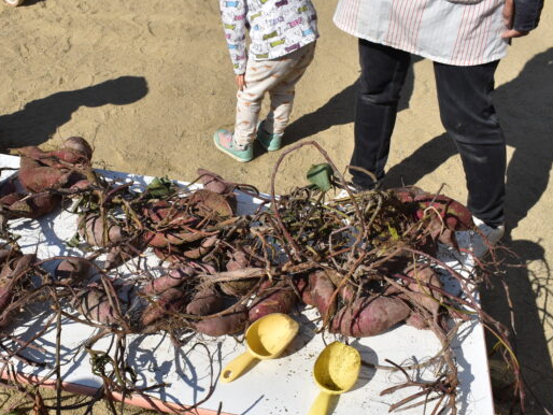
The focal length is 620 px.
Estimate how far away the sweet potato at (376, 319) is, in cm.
178.0
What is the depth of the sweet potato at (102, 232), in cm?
207.8
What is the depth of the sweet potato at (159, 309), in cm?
181.1
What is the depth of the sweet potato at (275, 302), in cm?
182.5
